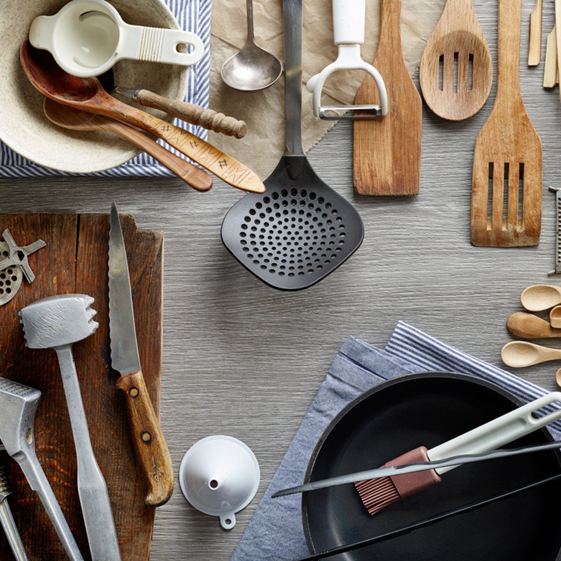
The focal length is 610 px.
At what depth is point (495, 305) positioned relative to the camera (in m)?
0.66

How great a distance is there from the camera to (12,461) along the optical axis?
61 centimetres

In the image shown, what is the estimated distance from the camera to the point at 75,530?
1.98ft

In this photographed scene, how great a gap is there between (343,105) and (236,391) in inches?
12.7

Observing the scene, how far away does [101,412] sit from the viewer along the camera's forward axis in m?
0.62

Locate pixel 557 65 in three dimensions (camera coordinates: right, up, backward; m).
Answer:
(0.29, 0.22, -0.64)

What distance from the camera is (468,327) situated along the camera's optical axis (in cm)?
66

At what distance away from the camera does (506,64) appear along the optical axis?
64 cm

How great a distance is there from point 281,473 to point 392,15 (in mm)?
488

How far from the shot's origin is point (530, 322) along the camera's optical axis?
64 cm

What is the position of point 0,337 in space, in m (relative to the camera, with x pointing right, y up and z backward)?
(-0.28, -0.06, -0.62)

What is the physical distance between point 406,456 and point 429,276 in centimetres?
19

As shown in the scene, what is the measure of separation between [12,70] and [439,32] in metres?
0.42

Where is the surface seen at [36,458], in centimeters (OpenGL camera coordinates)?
(-23, -17, -58)

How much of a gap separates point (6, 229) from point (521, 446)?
0.56 meters

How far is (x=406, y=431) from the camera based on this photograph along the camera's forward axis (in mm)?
629

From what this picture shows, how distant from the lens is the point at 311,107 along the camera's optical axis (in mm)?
646

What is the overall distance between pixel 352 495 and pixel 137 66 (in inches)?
18.6
